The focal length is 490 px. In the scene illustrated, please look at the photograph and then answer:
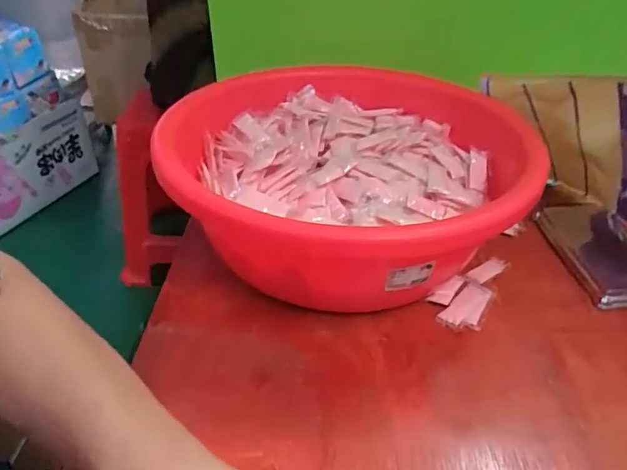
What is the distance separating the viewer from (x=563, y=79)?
415mm

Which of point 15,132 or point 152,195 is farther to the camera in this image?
point 15,132

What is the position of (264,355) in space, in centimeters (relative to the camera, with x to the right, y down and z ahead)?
(-3.8, 9.2, 37.9)

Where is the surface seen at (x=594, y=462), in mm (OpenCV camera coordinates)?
(176, 142, 308)

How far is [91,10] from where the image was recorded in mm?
1311

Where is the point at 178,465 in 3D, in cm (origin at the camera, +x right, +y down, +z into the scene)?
(-6.1, 10.4, 22.2)

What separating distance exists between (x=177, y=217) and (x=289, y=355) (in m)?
1.03

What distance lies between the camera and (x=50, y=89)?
1.63 m

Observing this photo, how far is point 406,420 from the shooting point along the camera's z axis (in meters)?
0.33

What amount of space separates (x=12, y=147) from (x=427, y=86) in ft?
4.90

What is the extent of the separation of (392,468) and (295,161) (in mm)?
258

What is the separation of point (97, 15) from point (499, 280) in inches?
51.90

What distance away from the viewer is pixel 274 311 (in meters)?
0.42

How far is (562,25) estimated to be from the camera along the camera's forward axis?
1.369ft

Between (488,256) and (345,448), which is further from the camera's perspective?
(488,256)

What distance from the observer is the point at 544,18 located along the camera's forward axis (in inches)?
15.97

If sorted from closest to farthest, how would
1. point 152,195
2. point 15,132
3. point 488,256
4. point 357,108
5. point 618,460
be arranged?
1. point 618,460
2. point 488,256
3. point 357,108
4. point 152,195
5. point 15,132

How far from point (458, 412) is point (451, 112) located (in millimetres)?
273

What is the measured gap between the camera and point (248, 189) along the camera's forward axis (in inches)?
16.45

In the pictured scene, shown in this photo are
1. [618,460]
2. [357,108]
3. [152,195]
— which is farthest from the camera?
[152,195]

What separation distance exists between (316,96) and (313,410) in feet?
1.07

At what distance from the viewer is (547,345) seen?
0.38 m

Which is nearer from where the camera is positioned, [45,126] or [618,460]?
[618,460]
